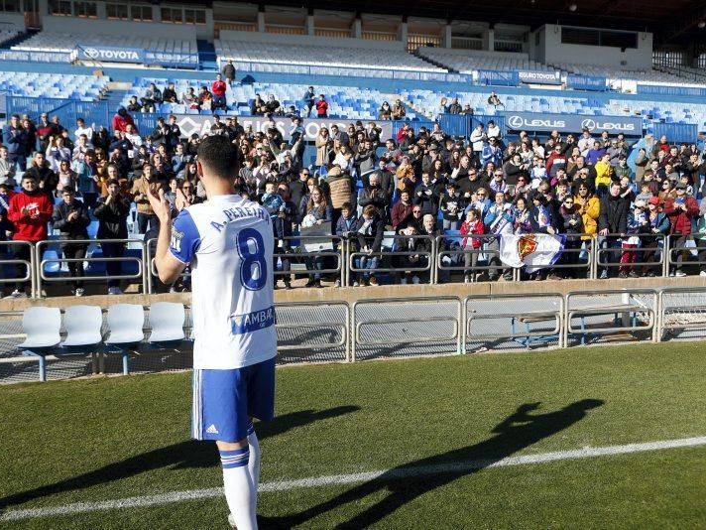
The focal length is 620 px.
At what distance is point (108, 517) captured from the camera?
12.8 feet

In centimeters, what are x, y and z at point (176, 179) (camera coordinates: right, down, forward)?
(-352, -171, 1236)

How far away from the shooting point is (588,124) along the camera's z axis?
22903mm

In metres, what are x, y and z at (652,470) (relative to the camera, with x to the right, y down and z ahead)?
(2.19, 1.50, 4.60)

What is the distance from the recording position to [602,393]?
21.4ft

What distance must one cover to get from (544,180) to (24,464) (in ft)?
38.7

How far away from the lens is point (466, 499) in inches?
165

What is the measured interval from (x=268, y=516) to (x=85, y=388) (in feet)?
12.1

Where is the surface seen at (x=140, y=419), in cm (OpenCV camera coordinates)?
(-197, 143, 575)

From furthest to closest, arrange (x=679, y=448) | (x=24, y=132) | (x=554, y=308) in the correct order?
(x=24, y=132)
(x=554, y=308)
(x=679, y=448)

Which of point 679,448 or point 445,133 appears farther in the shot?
point 445,133

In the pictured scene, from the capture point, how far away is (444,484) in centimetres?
442

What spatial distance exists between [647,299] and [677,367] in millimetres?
2656

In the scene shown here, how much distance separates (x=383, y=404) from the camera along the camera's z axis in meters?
6.21

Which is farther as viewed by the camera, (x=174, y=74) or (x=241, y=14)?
(x=241, y=14)

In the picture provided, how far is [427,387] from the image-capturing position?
679 cm

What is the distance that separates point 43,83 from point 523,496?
892 inches

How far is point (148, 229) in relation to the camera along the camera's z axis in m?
11.3

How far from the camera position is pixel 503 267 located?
11.8 meters

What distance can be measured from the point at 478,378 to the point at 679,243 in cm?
848

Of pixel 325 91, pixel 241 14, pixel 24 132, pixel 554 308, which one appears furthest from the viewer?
pixel 241 14

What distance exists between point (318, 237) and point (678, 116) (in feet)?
73.8

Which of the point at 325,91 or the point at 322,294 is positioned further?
the point at 325,91
